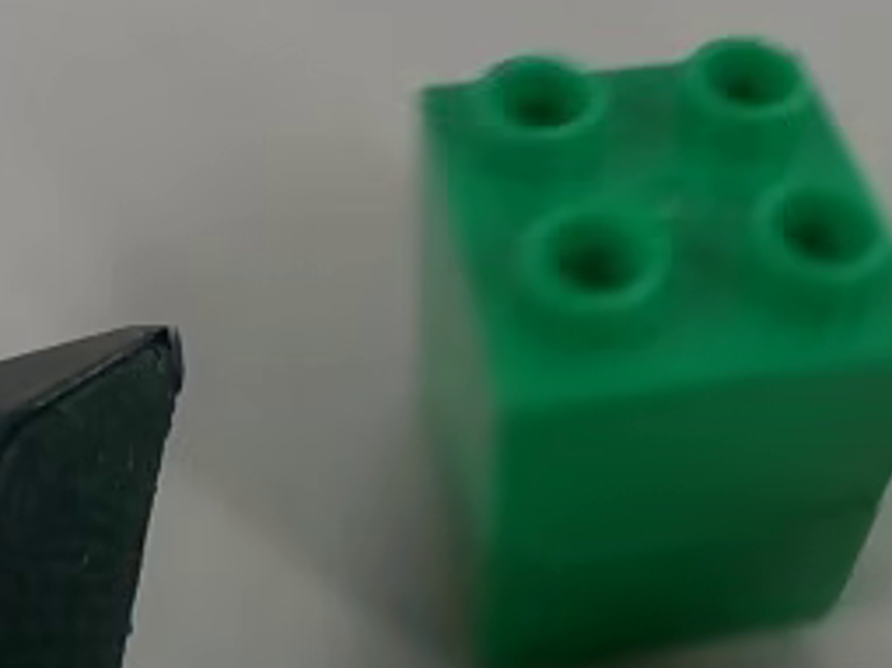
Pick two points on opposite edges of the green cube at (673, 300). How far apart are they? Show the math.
Real size ≈ 4.9 cm
Endpoints: (632, 68), (733, 633)
Apparent size = √((733 − 632)² + (633 − 68)²) = 574 px
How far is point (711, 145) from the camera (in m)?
0.107
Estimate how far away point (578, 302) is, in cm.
9.3
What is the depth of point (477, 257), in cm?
10.1
